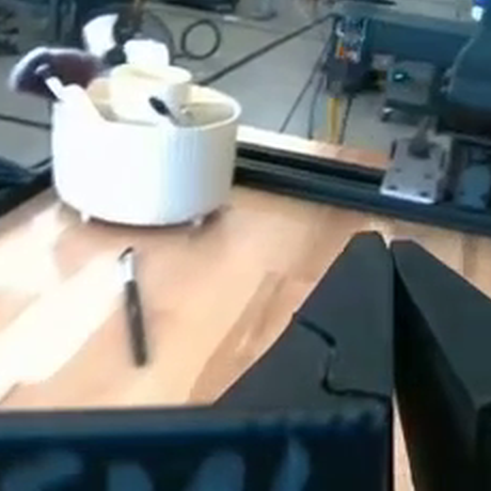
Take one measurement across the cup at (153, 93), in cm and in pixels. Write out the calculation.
Real size ≈ 6.0 cm
Opposite edges: (112, 93), (188, 93)
Apparent size = 188 - 112 = 76 px
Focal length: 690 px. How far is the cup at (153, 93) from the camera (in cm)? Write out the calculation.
Depth = focal length * real size / apparent size = 690 * 6.0 / 76 = 54.5 cm
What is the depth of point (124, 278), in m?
0.474
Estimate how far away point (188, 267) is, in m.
0.504
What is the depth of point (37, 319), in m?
0.420
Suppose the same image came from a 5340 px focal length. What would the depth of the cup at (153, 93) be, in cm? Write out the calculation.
Depth = focal length * real size / apparent size = 5340 * 6.0 / 76 = 421.6 cm
